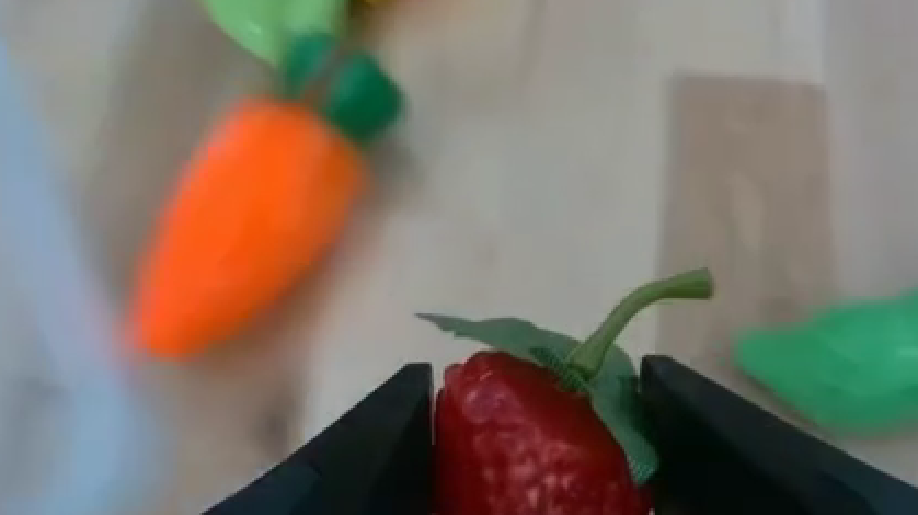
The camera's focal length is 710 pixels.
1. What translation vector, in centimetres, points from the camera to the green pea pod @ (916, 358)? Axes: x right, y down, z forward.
(9.9, 2.0, 15.6)
